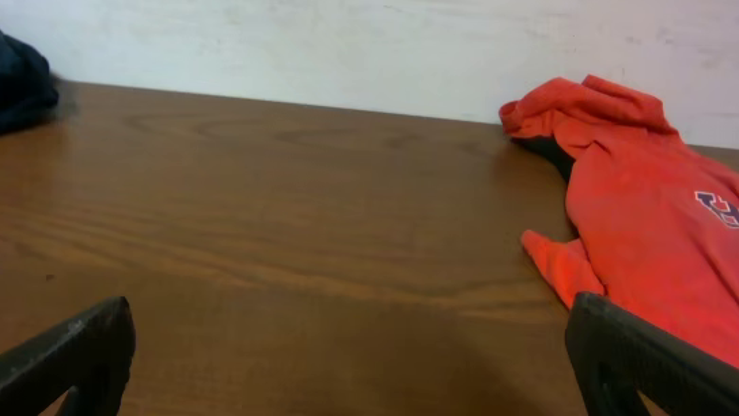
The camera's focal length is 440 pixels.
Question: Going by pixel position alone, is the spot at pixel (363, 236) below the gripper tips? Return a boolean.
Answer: False

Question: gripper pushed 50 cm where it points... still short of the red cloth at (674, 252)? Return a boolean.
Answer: False

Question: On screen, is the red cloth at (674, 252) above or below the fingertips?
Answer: Above

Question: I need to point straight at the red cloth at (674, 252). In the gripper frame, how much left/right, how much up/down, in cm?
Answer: Right 25.9 cm and down 13.3 cm

